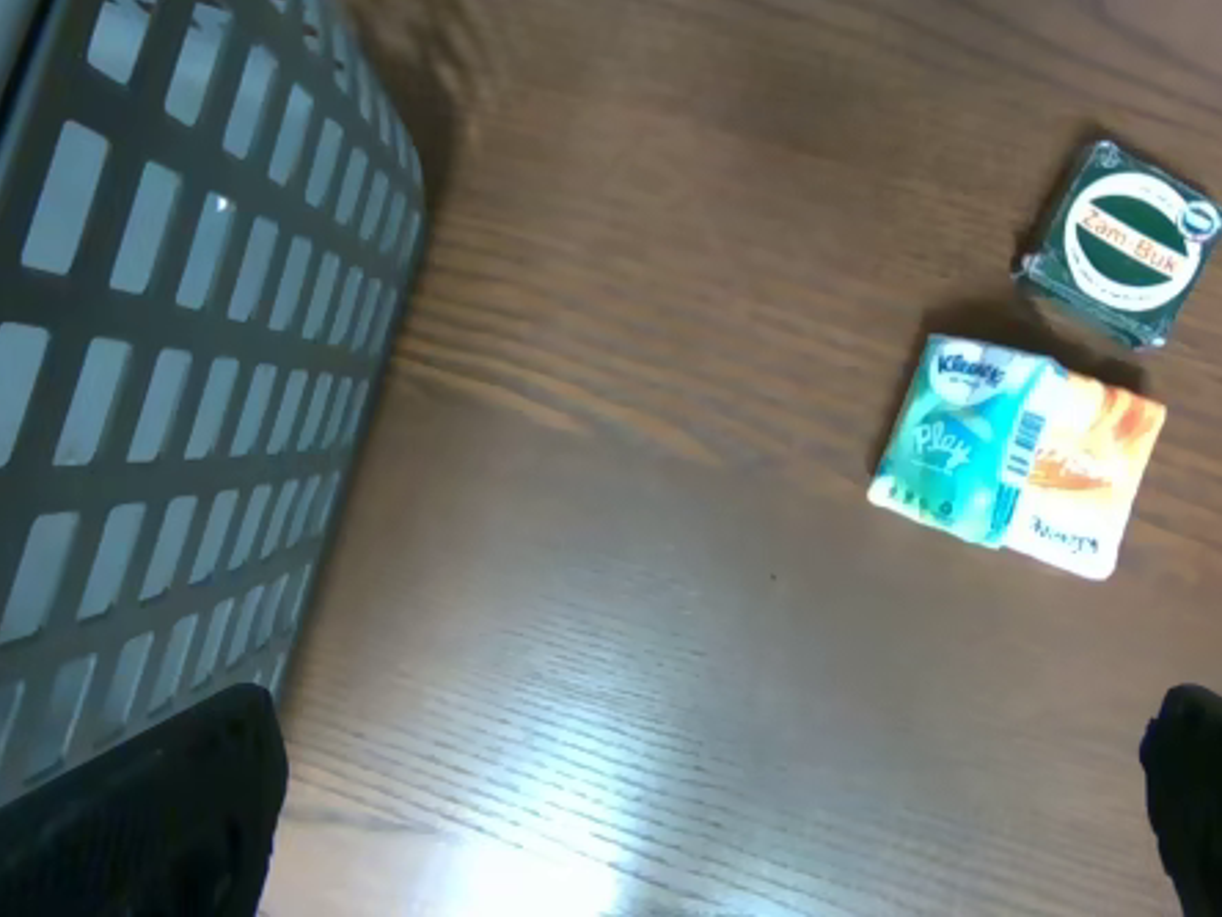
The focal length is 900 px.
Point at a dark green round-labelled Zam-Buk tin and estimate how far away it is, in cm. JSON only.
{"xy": [1135, 227], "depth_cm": 36.0}
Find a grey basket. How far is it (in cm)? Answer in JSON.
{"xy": [103, 340], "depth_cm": 17.7}
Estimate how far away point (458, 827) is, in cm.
37.8
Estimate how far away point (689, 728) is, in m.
0.378
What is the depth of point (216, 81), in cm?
19.0
